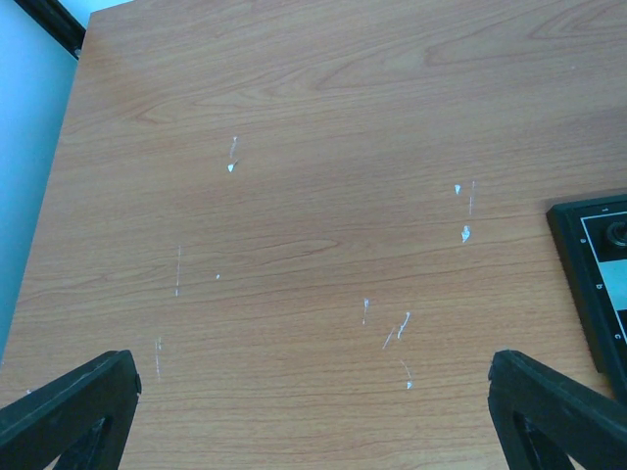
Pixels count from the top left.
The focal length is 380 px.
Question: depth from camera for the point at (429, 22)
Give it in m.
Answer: 0.374

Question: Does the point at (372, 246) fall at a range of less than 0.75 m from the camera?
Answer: Yes

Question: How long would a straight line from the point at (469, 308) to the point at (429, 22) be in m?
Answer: 0.282

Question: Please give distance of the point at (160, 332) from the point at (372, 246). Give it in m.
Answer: 0.193

